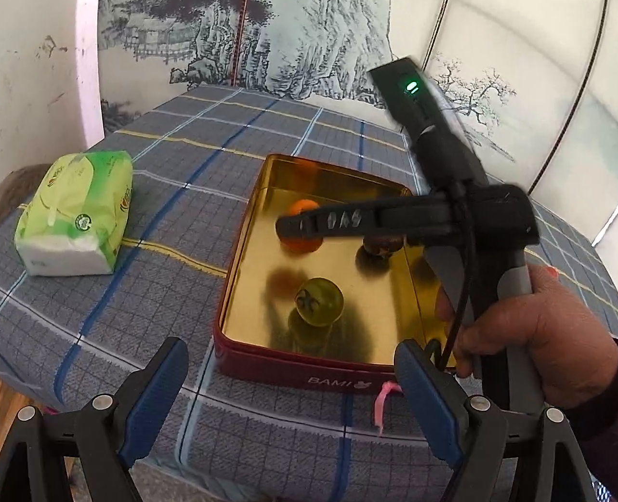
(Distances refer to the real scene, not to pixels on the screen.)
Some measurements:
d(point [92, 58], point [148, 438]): 43 in
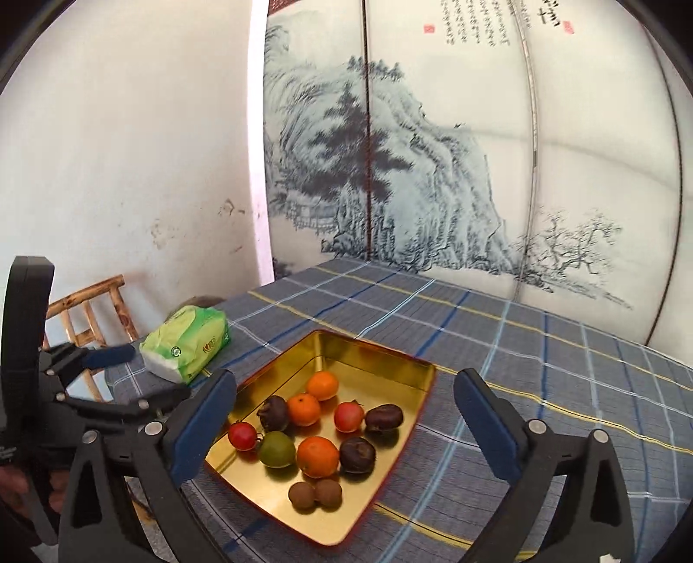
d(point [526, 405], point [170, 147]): 48 in
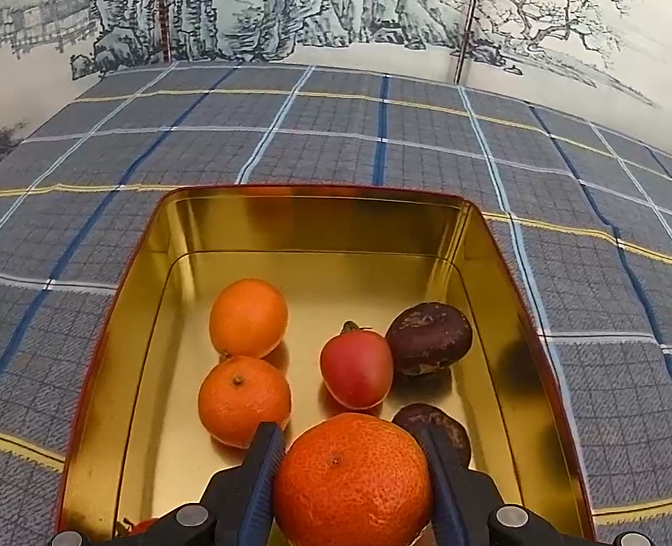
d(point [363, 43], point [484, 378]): 24 in
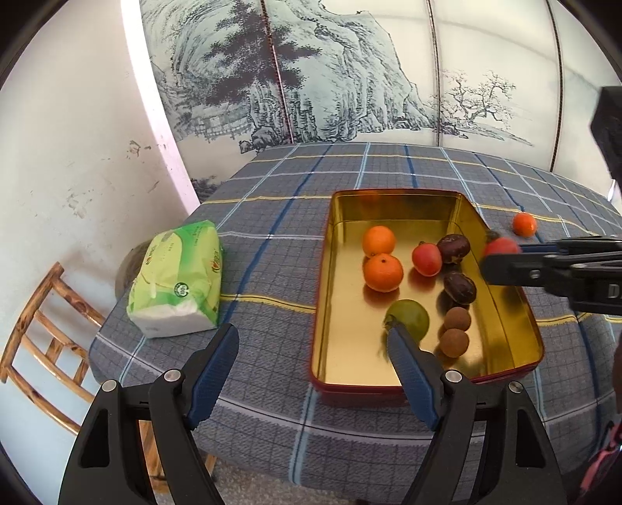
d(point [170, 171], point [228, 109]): 16 in
